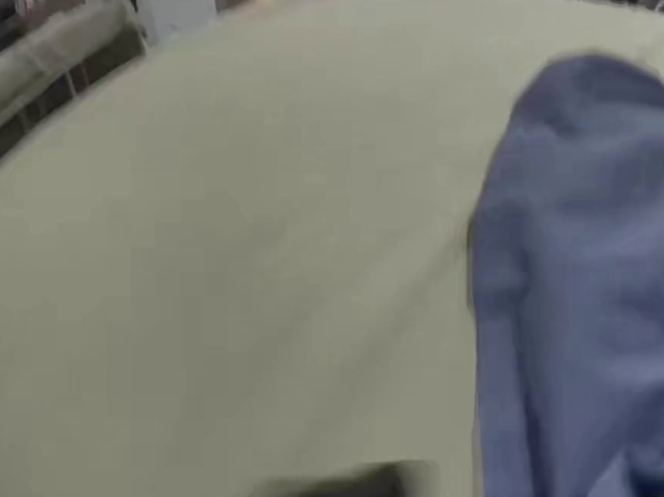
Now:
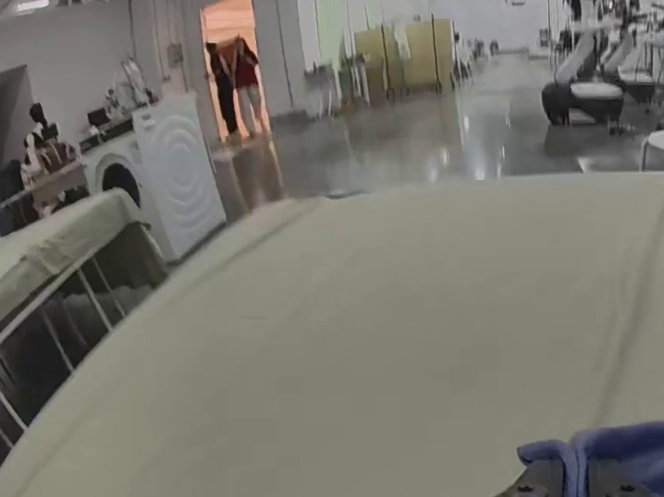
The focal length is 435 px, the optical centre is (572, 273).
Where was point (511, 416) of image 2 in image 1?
[499, 104]
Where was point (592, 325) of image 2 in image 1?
hidden
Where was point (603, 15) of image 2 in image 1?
out of view
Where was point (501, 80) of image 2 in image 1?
out of view
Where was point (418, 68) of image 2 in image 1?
out of view
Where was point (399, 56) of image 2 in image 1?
out of view
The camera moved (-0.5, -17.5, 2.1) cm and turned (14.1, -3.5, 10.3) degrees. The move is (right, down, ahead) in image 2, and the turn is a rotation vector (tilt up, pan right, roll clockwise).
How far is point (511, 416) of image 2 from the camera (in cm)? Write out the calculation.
Same point in image 1: (499, 104)
Lens distortion: too large to triangulate
Depth by eye: about 37.7 cm
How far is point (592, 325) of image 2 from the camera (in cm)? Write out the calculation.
Same point in image 1: hidden, so can't triangulate
Depth by eye: about 49.3 cm
